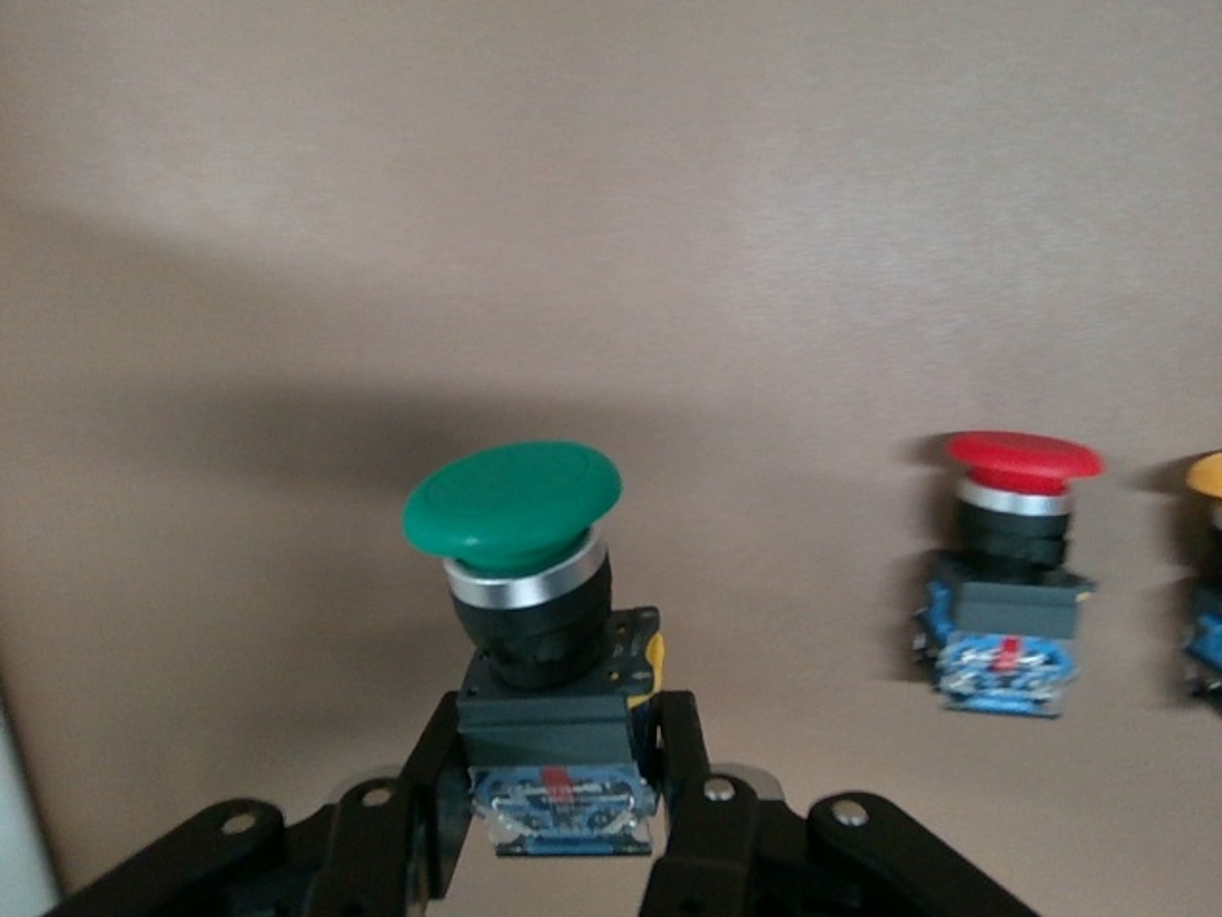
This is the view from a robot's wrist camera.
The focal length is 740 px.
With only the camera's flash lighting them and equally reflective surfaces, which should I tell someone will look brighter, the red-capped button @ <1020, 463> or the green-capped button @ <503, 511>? the green-capped button
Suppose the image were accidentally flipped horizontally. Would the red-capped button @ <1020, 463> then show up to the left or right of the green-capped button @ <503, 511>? left
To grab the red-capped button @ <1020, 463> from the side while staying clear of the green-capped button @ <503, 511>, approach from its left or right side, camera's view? right
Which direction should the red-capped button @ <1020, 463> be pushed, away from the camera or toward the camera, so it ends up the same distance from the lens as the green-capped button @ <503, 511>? toward the camera
